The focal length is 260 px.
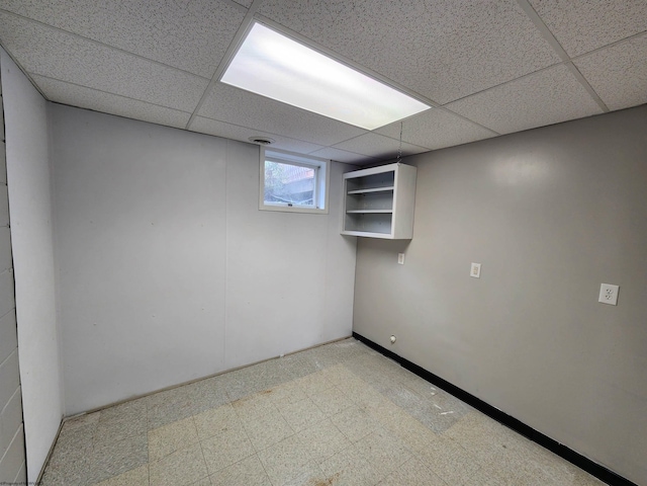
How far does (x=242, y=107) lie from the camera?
1.72 meters

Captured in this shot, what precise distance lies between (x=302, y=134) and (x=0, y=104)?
1.67 metres

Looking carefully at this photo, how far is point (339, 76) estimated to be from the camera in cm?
145

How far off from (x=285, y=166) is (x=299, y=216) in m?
0.58

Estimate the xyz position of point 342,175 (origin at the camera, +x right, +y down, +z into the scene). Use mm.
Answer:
(232, -835, 3227)

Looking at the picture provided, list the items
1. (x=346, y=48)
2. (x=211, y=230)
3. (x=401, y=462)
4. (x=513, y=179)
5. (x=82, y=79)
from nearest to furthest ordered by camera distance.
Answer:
1. (x=346, y=48)
2. (x=82, y=79)
3. (x=401, y=462)
4. (x=513, y=179)
5. (x=211, y=230)

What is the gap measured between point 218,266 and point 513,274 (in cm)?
254

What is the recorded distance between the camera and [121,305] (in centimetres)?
209

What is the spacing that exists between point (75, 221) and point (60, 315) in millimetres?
686

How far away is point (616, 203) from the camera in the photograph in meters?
1.60

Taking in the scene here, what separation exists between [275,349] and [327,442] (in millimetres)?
1258

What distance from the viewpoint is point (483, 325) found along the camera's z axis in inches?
87.6

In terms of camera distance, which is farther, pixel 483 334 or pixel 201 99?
pixel 483 334

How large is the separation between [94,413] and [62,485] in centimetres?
61

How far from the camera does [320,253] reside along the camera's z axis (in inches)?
125

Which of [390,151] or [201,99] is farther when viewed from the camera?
[390,151]

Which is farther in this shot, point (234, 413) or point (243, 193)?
point (243, 193)

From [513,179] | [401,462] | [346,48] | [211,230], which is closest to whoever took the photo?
[346,48]

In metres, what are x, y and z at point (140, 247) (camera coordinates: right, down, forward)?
(-1.50, 0.04, 2.12)

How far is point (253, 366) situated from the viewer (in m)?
2.79

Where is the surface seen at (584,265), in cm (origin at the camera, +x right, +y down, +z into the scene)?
(173, 15, 171)

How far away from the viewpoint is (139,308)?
216 centimetres

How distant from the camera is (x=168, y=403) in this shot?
2.17 m
